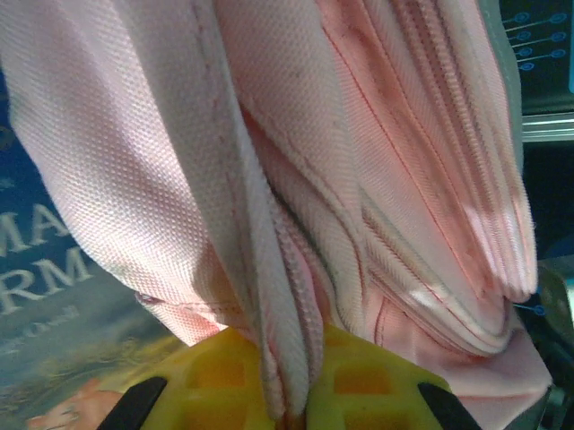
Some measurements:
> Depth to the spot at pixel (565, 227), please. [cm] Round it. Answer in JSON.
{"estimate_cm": 62}
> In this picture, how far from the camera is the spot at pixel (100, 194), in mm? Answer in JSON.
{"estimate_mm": 85}
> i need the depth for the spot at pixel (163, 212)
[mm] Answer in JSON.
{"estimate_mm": 81}
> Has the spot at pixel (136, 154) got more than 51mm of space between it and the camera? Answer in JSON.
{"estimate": true}
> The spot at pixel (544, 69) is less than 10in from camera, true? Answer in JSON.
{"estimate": false}
